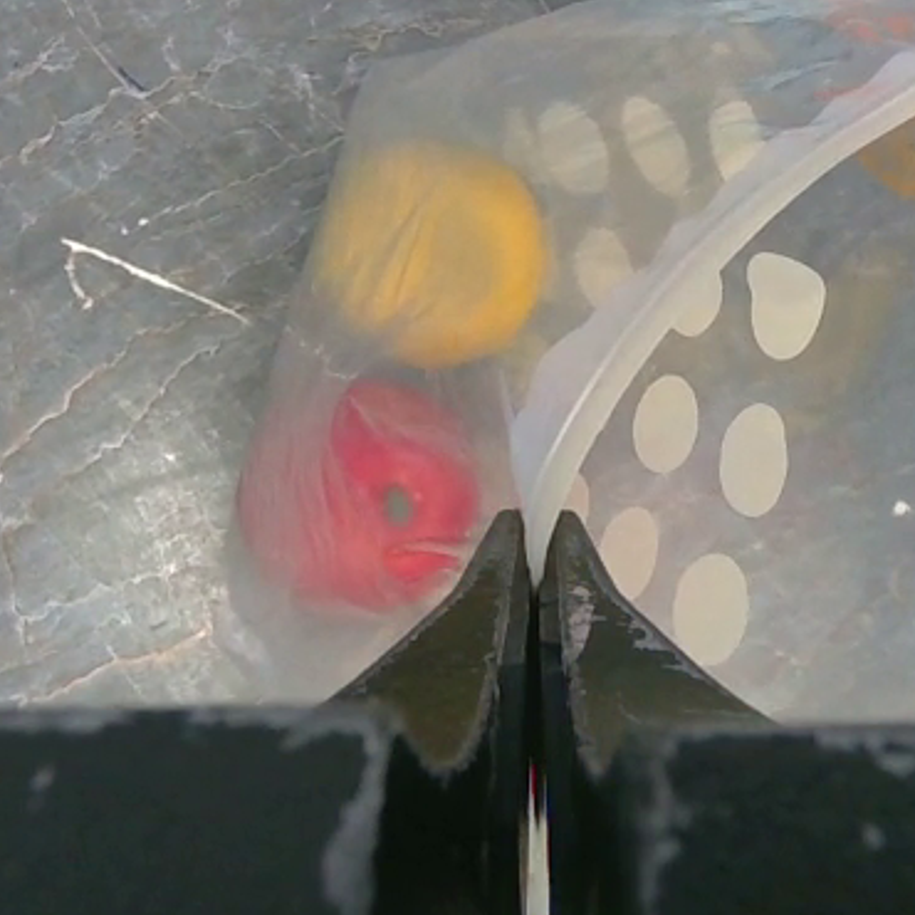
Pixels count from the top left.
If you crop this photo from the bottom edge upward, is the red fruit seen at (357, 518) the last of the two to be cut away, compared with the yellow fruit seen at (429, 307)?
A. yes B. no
B. no
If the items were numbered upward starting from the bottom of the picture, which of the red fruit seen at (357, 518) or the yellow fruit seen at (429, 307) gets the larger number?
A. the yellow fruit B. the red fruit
A. the yellow fruit
